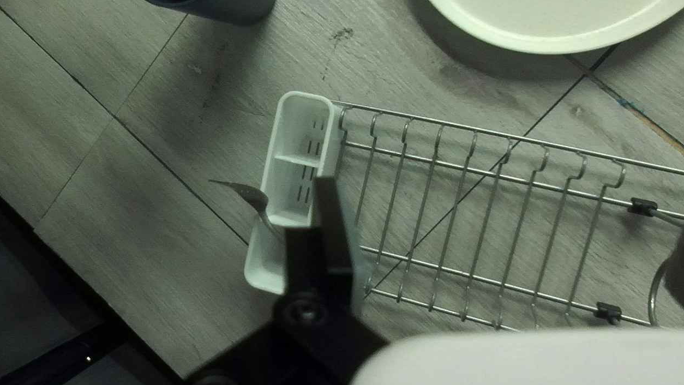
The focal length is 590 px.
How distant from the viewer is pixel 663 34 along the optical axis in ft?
1.617

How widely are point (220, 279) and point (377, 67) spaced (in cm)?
25.6

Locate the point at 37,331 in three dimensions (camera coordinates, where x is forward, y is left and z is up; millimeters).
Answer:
(625, 343, -157)

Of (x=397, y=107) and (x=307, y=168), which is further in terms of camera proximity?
(x=397, y=107)

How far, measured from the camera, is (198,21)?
1.839 feet

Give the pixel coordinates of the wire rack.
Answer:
(517,139)

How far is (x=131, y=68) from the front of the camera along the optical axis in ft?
1.900

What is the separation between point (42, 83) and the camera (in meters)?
0.600

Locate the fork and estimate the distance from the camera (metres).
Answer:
[247,196], 0.441 metres

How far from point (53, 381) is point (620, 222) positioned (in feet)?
1.827

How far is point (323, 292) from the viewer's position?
0.110 m

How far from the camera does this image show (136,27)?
0.574 metres

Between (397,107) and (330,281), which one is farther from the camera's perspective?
(397,107)

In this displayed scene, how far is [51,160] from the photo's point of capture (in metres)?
0.608

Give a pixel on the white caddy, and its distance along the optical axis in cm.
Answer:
(305, 160), 48.0 cm

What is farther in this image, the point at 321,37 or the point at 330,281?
the point at 321,37

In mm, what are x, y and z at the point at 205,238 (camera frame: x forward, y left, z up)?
(582, 138, -47)

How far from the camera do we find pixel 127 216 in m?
0.596

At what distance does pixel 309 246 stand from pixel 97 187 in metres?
0.535

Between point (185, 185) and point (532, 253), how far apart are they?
330 mm
